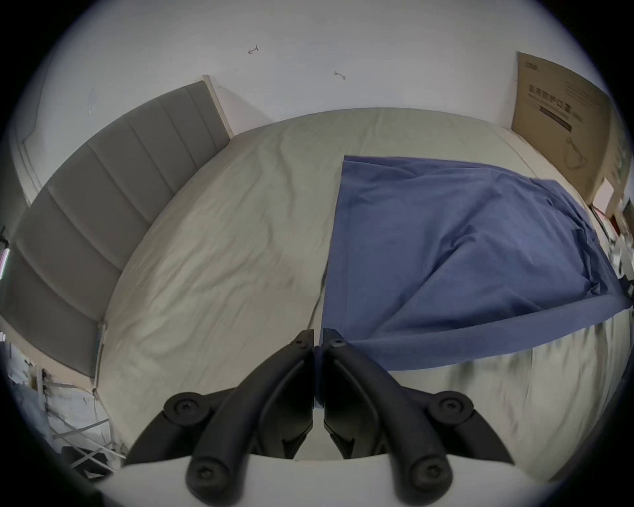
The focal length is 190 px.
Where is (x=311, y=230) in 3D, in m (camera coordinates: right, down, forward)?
(-0.008, -0.031, 0.247)

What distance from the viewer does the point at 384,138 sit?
39.1cm

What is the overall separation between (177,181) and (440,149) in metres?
0.79

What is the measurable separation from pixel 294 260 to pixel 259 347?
0.11 meters

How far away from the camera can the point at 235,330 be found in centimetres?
18.7

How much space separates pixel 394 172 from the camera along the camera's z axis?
0.27m

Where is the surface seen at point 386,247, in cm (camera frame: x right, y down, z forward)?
(7.9, -0.8, 20.5)

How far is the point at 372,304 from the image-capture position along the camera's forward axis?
17.2 cm

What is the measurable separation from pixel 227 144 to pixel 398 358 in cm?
99.8

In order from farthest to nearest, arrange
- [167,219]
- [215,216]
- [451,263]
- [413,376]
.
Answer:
[167,219] → [215,216] → [451,263] → [413,376]

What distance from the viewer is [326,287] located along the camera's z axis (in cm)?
19.3

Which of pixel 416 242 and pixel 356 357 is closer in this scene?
pixel 356 357

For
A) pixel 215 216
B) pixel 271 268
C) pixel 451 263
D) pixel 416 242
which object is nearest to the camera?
pixel 451 263

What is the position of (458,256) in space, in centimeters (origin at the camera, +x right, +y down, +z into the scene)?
(14.9, 0.2, 16.3)

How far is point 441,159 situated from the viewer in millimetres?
300

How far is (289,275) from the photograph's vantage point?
21.4 centimetres

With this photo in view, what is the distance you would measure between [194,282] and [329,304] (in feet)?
0.67

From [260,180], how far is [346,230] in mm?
240

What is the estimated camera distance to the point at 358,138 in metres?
0.41

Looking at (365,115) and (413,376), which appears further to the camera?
(365,115)

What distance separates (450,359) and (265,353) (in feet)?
0.56

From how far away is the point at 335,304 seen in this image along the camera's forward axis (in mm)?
179

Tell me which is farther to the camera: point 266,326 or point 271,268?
point 271,268
